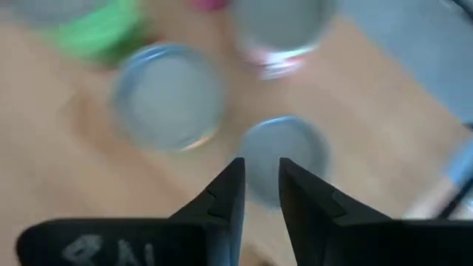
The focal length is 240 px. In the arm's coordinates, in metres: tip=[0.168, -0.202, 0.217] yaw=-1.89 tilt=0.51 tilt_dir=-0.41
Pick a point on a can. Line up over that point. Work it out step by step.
Can: pixel (168, 103)
Where the gripper would land: (243, 171)
Offset right in the image ~ -0.049 m
Offset up in the image ~ 0.041 m
Image right, in the arm's axes = (cos(yaw), sin(yaw)) = (cos(-1.89), sin(-1.89)) = (-0.314, -0.949)
Image up, in the arm's axes = (-sin(yaw), cos(yaw)) = (0.949, -0.314)
Move = offset right * image right + offset up * image up = -0.049 * (-0.314, -0.949) + 0.041 * (0.949, -0.314) = (0.054, 0.034) m
Goal = tip + move = (0.168, -0.202) + (0.054, 0.034) = (0.222, -0.168) m
Length of the move = sqrt(0.054**2 + 0.034**2) = 0.064 m
Lined up before moving (within 0.02 m)? 0.064 >= 0.02, so no
